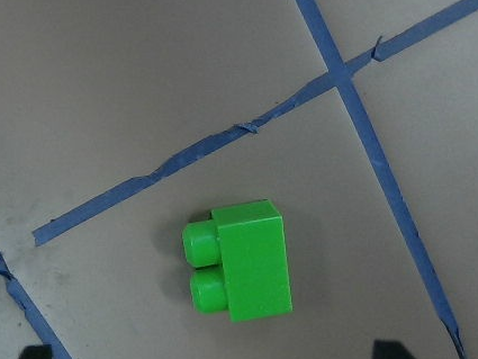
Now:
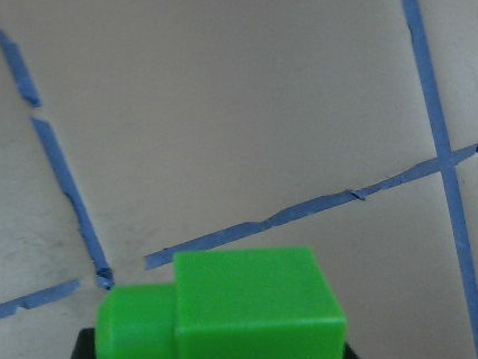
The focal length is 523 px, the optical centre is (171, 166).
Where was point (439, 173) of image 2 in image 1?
[334, 89]
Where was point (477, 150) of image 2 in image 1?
[372, 56]
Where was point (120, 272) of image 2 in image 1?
[10, 253]
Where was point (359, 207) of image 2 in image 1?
[252, 141]
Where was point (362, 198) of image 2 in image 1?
[254, 131]
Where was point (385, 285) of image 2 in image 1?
[301, 222]
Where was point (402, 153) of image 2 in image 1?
[287, 74]
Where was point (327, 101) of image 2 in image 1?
[191, 31]
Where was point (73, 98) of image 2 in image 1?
out of view
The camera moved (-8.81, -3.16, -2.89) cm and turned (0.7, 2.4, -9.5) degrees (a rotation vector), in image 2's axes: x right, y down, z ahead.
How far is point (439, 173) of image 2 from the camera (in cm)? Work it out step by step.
Match in image 1: (334, 89)
Lens distortion: small
Without the rotation = (334, 89) rotated by (-0.7, -2.4, 9.5) degrees = (320, 122)
Parallax in x = 320 - 439 = -119 px
Pixels from centre = 320 - 171 = 149 px
Depth = (focal length * move right - pixels from centre * move ahead) / parallax = (523 * (-8.81) - 149 * (-2.89)) / (-119) = (-4607.63 - (-430.61)) / (-119) = -4177.02 / (-119) = 35.1 cm
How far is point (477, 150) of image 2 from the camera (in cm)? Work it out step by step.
Match in image 1: (372, 56)
Lens distortion: small
Without the rotation = (372, 56) rotated by (-0.7, -2.4, 9.5) degrees = (361, 97)
Parallax in x = 361 - 477 = -116 px
Pixels from centre = 361 - 171 = 190 px
Depth = (focal length * move right - pixels from centre * move ahead) / parallax = (523 * (-8.81) - 190 * (-2.89)) / (-116) = (-4607.63 - (-549.1)) / (-116) = -4058.53 / (-116) = 35.0 cm
